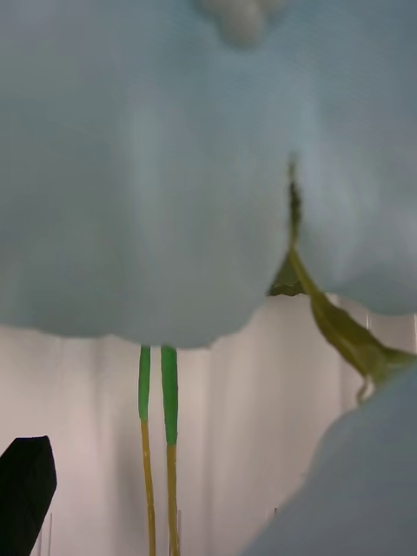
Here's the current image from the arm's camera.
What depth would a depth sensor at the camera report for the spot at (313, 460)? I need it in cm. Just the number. 17.3
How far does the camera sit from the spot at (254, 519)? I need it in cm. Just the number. 16.6
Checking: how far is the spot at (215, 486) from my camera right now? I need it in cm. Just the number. 16.7
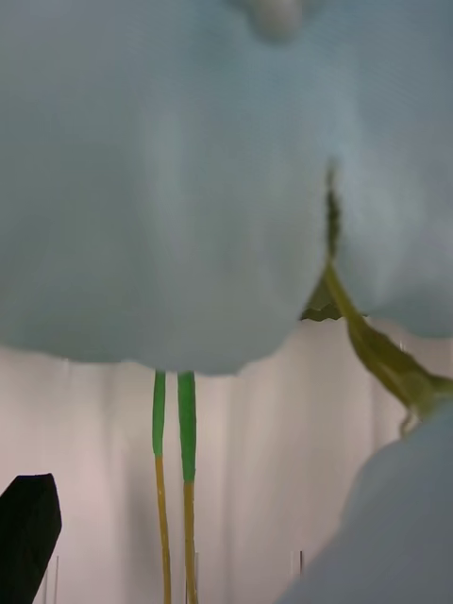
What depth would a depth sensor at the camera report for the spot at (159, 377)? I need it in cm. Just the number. 17.3
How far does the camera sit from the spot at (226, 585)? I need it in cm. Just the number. 16.3
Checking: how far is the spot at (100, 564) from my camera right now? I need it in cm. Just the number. 16.1
